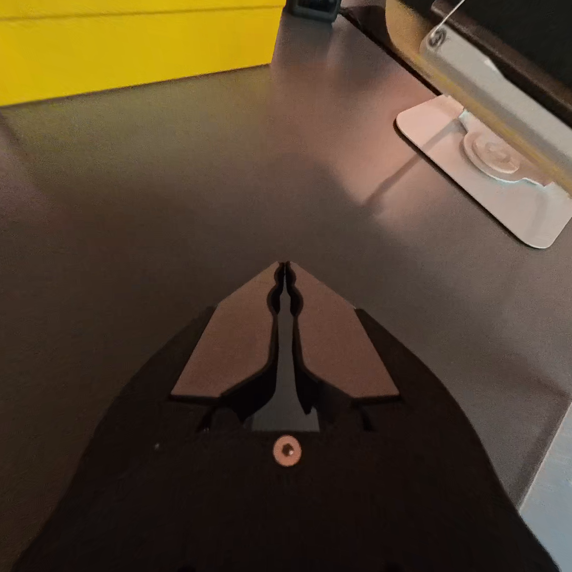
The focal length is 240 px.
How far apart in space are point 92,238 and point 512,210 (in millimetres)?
402

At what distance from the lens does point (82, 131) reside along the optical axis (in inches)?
7.70

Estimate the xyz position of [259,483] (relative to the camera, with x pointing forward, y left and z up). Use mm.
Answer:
(45, 5, -37)

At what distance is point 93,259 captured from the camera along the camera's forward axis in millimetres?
159

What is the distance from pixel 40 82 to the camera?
18.8 centimetres

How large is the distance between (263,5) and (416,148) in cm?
21.3

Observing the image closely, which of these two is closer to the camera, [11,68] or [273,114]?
[11,68]

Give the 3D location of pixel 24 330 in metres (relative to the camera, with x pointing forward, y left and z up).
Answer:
(0.136, 0.148, -0.025)

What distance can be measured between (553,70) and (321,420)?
287 mm

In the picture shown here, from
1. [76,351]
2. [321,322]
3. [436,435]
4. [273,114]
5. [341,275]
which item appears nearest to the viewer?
[436,435]

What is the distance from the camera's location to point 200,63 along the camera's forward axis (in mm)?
242

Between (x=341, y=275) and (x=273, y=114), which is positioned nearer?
(x=341, y=275)

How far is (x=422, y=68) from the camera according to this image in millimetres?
209

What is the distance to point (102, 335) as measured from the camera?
14.3cm

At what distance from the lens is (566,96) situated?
0.167m

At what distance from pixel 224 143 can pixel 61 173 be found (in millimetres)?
129

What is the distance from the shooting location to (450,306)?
0.204 meters

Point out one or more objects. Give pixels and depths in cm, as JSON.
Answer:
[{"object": "yellow box", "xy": [139, 46], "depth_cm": 20.5}]
